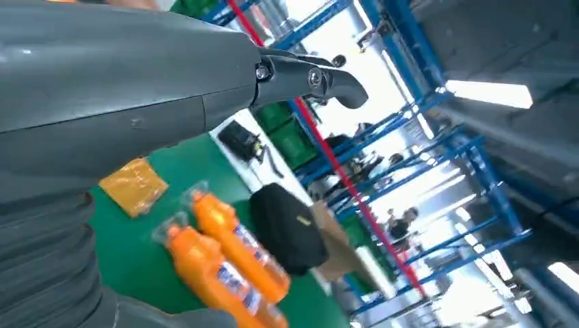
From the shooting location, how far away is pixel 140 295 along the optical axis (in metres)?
0.397
